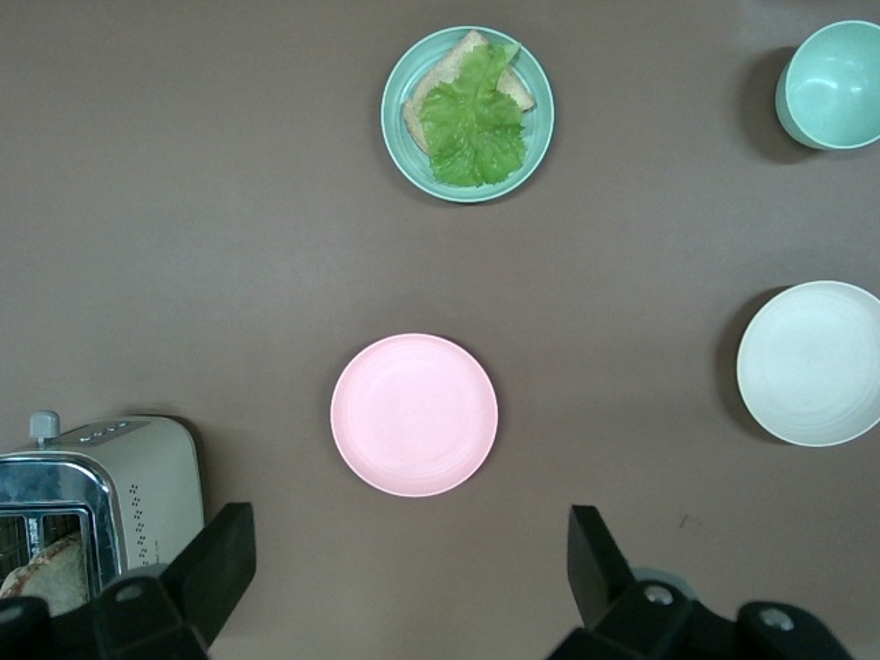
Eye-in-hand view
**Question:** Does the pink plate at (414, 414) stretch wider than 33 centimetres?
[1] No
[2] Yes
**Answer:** 1

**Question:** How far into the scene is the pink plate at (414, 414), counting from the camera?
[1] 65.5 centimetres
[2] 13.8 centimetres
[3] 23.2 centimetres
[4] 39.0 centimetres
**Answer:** 1

